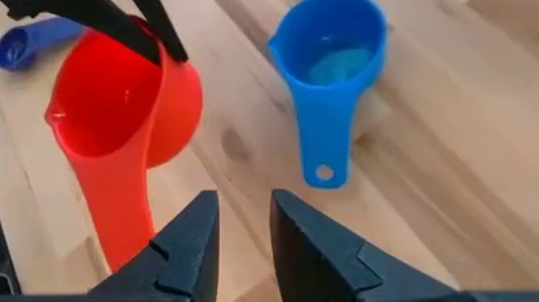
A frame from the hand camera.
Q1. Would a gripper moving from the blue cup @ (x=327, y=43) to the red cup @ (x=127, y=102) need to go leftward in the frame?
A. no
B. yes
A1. B

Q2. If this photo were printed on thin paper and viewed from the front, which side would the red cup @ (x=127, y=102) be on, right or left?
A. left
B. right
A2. A

